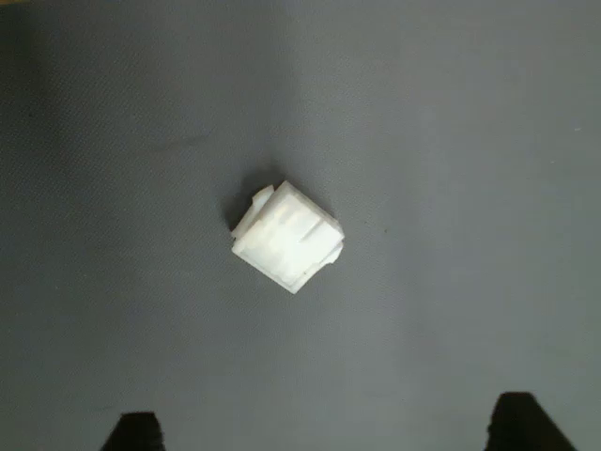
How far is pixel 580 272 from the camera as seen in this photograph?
205mm

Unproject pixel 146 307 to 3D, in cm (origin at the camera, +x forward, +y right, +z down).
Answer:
(18.2, -4.9, 2.6)

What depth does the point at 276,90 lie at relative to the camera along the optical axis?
15.9 centimetres

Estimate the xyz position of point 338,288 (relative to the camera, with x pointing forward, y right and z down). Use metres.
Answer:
(0.191, 0.012, 0.021)

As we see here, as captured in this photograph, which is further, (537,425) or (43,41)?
(43,41)

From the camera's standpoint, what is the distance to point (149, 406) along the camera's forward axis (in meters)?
0.199

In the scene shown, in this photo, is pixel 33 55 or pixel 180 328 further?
pixel 180 328

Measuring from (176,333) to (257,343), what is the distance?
1.09 inches

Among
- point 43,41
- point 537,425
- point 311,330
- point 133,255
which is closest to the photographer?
point 537,425

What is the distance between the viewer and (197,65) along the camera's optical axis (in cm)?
15.3

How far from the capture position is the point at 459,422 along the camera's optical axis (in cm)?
22.8

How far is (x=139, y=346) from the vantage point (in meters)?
0.188

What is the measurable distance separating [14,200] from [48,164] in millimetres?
15

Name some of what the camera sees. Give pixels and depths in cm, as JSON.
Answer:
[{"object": "white terminal", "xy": [286, 236], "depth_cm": 16.7}]

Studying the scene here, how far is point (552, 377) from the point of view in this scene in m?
0.225

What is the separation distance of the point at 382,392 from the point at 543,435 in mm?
123

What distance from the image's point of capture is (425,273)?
7.64 inches

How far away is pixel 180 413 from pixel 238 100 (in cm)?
11.3
